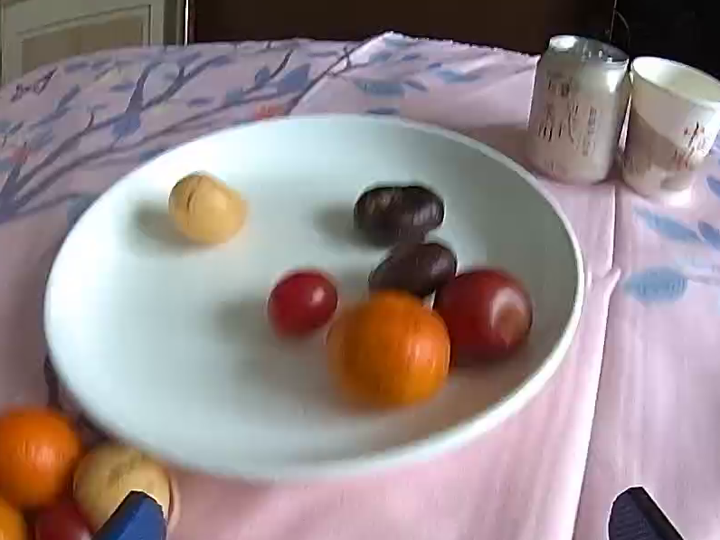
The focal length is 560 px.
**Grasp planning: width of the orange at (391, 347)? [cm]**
Roughly 4.3cm.

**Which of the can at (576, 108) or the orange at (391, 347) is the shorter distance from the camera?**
The orange, I think.

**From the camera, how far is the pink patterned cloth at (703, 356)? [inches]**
9.6in.

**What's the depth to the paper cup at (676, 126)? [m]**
Close to 0.298m.

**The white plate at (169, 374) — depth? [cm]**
Maybe 23.2cm.

